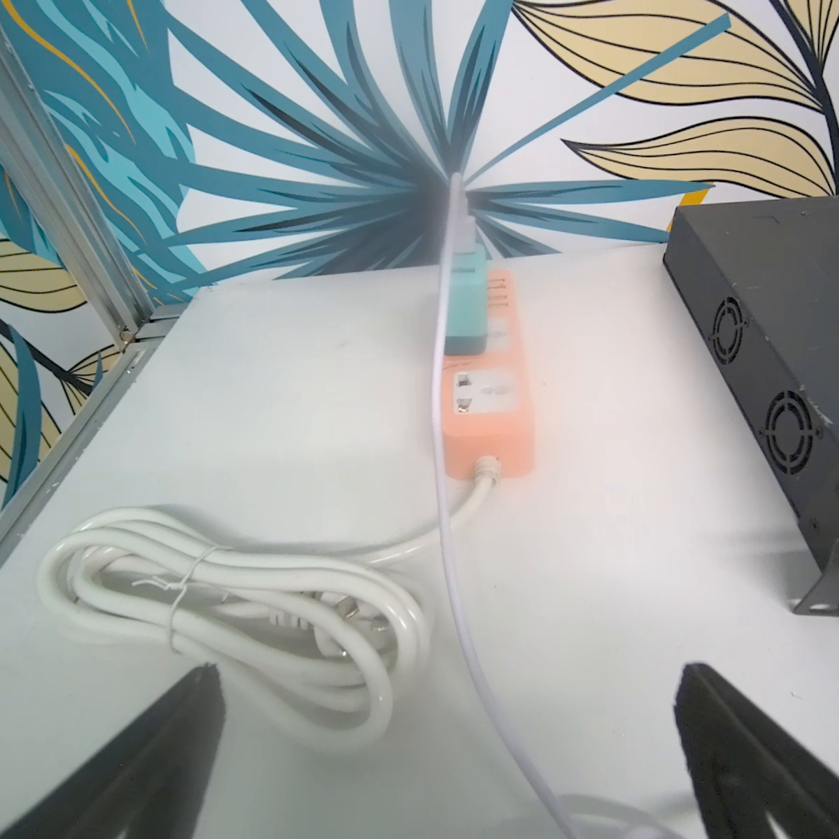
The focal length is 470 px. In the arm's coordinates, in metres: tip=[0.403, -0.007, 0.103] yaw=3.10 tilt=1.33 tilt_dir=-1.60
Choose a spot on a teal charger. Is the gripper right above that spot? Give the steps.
Teal charger: pixel (465, 311)
Where the gripper would land: (464, 804)
Gap right in the picture: about 0.009 m
Gap up in the picture: about 0.184 m
Picture right, in the arm's axes = (cos(yaw), sin(yaw)) = (cos(3.10), sin(3.10)) = (-0.999, 0.042)
Picture up, in the arm's axes = (-sin(yaw), cos(yaw)) = (-0.042, -0.999)
Move = gap right * picture right + gap up * picture up = 0.009 * (-0.999, 0.042) + 0.184 * (-0.042, -0.999) = (-0.017, -0.183) m
New position = tip + move = (0.403, -0.007) + (-0.017, -0.183) = (0.386, -0.190) m
Distance to move = sqrt((-0.017)^2 + (-0.183)^2) = 0.184 m
Lined up (within 0.02 m)? 0.184 >= 0.02, so no
